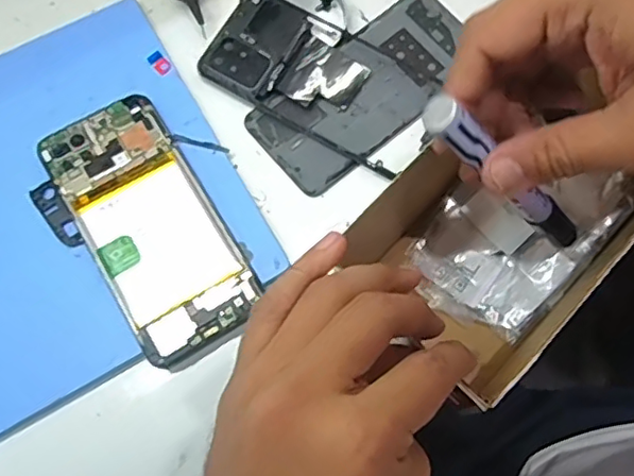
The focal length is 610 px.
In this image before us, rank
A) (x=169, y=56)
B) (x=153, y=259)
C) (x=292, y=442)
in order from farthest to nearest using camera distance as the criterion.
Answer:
(x=169, y=56)
(x=153, y=259)
(x=292, y=442)

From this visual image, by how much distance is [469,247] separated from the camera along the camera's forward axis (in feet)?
1.133

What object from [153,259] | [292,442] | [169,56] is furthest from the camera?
[169,56]

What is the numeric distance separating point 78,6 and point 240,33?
12.2 centimetres

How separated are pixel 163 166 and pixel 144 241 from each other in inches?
1.85

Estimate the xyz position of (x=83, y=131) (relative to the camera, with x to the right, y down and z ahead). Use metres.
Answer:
(-0.136, -0.064, 0.388)

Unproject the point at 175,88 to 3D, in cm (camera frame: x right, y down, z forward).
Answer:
(-8.7, -9.5, 40.6)

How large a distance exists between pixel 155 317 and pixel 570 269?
23.2cm

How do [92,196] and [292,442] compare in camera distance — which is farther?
[92,196]

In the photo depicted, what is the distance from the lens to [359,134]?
0.389 metres

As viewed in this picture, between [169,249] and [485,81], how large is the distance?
20.6cm

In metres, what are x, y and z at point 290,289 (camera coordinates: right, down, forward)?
(-0.009, 0.019, 0.237)

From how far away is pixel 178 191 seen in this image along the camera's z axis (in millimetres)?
371

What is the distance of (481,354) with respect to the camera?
1.103 feet

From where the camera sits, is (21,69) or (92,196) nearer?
(92,196)

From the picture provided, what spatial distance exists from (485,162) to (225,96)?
214mm

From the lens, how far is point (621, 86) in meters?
0.209

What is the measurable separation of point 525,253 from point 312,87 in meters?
0.169

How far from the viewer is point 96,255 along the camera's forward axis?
36.5 cm

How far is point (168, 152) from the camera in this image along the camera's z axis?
380 mm

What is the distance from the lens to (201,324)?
13.62 inches

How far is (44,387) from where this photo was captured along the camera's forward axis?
1.152 ft
